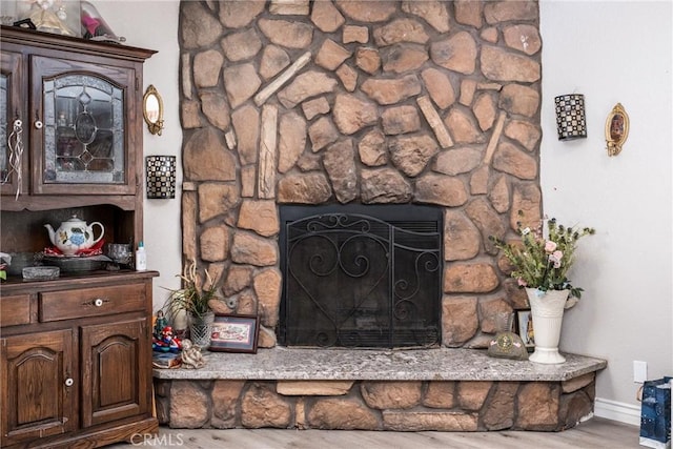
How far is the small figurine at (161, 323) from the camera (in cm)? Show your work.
Edges: (161, 309), (156, 337)
True size ≈ 14.5 cm
Apparent size = √((161 - 156)² + (337 - 309)²) = 28 px
Focal length ≈ 670 px
Distance from the camera = focal length × true size / apparent size = 670 × 14.5 / 28 = 347.0 cm
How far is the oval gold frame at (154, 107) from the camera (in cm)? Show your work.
Edges: (151, 84), (154, 134)
True size ≈ 27.0 cm
Apparent size = √((154 - 151)² + (134 - 84)²) = 50 px
Distance from the camera = focal length × true size / apparent size = 670 × 27.0 / 50 = 361.8 cm
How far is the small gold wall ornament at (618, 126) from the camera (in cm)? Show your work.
Edges: (617, 103), (617, 155)
True size ≈ 27.0 cm
Apparent size = 155 - 103 = 52 px
Distance from the camera = focal length × true size / apparent size = 670 × 27.0 / 52 = 347.9 cm
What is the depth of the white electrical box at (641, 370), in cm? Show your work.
Edges: (640, 360), (640, 383)
True size ≈ 11.8 cm
Apparent size = 383 - 360 = 23 px
Distance from the camera = focal length × true size / apparent size = 670 × 11.8 / 23 = 343.7 cm
